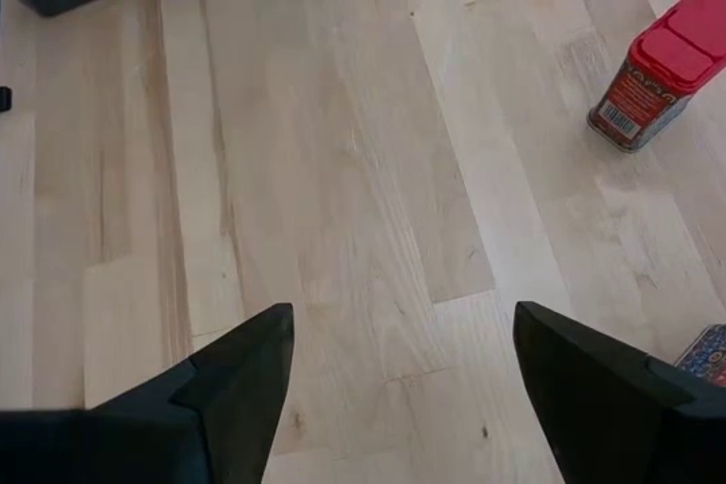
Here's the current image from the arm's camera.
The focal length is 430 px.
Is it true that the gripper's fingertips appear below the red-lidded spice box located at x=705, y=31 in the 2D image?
yes

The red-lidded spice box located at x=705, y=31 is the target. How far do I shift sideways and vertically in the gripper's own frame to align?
right by 0.194 meters; up by 0.084 meters

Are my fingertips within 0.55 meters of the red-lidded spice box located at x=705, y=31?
yes

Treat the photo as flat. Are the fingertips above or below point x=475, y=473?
above

